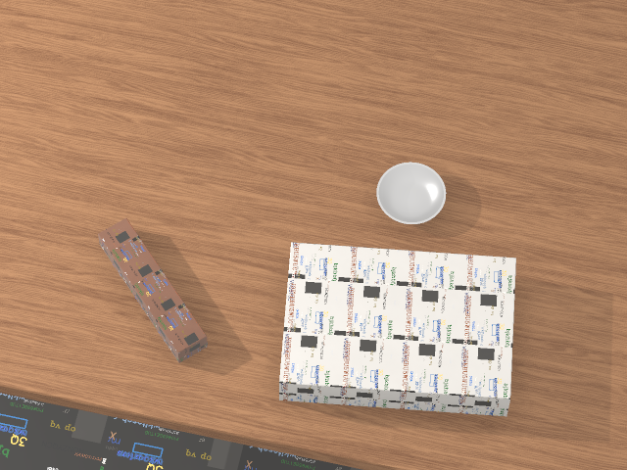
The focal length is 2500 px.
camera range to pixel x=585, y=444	326 centimetres
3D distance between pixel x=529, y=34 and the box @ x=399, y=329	52 centimetres
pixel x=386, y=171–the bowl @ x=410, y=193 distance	5 centimetres
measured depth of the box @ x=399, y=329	326 centimetres
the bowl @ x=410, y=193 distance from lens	342 centimetres
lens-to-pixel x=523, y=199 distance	342 centimetres
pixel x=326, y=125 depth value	346 centimetres
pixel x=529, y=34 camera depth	353 centimetres
